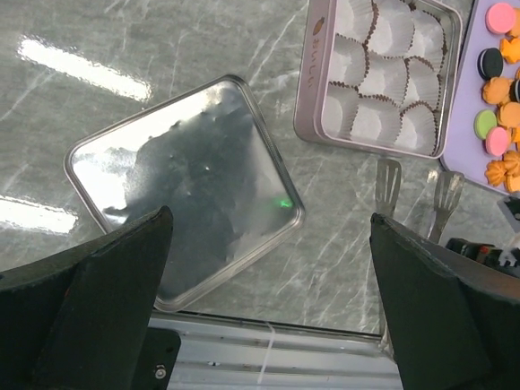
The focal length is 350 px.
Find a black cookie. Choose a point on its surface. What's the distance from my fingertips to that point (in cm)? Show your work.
Where the fingertips would meet: at (269, 219), depth ≈ 14.9 cm
Black cookie: at (491, 63), depth ≈ 51.2 cm
Forward = object depth − fingertip depth = 51.2 − 14.9 = 36.3 cm
Right of the fingertips ≈ 31.2 cm
Down from the fingertips ≈ -18.6 cm
Straight-line distance = √(forward² + right² + down²) = √(36.3² + 31.2² + (-18.6)²) = 51.4 cm
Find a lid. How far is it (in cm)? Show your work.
Pixel: (198, 154)
Edges: (145, 111), (243, 268)
Size in pixels = √((243 − 145)² + (268 − 111)²) = 185 px
Physical size ≈ 19.0 cm
Distance from the camera = focal length × physical size ÷ size in pixels = 350 × 19.0 ÷ 185 = 35.9 cm
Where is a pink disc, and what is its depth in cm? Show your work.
Pixel: (501, 15)
Edges: (501, 3), (501, 33)
Size in pixels = 33 − 3 = 30 px
Physical size ≈ 4.5 cm
Distance from the camera = focal length × physical size ÷ size in pixels = 350 × 4.5 ÷ 30 = 52.5 cm
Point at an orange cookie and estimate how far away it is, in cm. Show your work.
Pixel: (511, 114)
Edges: (511, 102), (511, 127)
Size in pixels = 127 − 102 = 25 px
Physical size ≈ 3.8 cm
Distance from the camera = focal length × physical size ÷ size in pixels = 350 × 3.8 ÷ 25 = 53.2 cm
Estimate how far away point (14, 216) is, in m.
0.290
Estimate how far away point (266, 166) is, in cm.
38.3
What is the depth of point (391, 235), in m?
0.122
